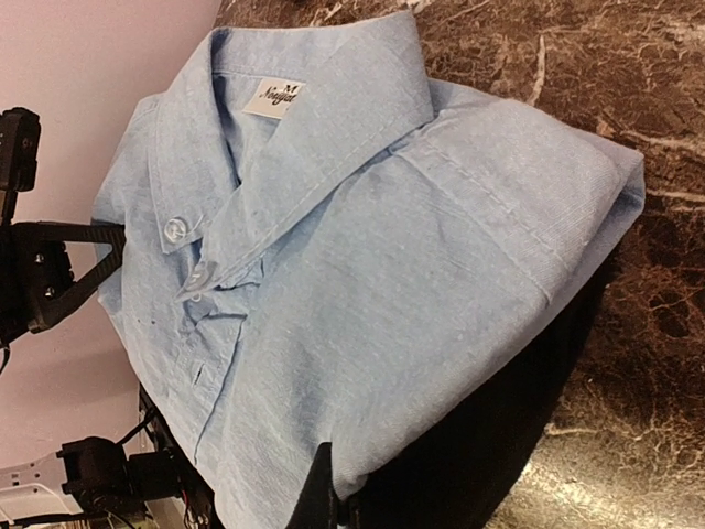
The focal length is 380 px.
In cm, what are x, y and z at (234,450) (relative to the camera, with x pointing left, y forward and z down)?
(3.7, 11.6, 6.4)

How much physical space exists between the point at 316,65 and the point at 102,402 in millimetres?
637

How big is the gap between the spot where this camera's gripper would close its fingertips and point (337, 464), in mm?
16

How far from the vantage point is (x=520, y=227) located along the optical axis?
3.35 inches

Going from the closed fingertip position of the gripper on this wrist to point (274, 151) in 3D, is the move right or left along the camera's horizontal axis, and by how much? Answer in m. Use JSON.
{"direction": "left", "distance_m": 0.026}

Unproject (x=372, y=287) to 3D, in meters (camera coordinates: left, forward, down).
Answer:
(-0.008, 0.102, 0.006)

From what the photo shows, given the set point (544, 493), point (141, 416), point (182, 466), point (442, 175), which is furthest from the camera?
point (141, 416)

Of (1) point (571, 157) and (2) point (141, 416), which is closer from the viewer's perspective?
(1) point (571, 157)

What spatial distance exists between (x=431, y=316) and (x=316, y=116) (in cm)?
8.0

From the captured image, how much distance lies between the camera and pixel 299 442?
0.335 ft

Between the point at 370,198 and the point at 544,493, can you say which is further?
the point at 544,493

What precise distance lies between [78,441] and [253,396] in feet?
1.280

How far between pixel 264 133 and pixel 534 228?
0.118m

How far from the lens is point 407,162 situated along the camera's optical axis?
0.345ft

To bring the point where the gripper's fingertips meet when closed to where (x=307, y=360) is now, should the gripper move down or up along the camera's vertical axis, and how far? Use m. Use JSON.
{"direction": "up", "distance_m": 0.025}

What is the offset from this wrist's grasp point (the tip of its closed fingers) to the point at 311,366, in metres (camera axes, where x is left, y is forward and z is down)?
(0.009, 0.011, -0.023)

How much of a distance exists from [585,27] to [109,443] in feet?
1.801

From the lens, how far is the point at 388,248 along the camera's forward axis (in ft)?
0.333

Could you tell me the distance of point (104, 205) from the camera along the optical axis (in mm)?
201

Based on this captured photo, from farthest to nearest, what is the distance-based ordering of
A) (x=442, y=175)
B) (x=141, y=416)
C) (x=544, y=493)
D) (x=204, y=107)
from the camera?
(x=141, y=416) > (x=204, y=107) > (x=544, y=493) > (x=442, y=175)

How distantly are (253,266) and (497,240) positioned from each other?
93 mm

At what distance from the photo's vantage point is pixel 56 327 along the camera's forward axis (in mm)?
456

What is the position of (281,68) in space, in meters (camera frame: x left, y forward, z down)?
(0.028, 0.155, -0.089)

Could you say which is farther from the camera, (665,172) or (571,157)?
(665,172)

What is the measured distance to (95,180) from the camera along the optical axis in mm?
451

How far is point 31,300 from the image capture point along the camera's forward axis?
6.70 inches

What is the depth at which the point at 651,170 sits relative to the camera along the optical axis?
11.0 cm
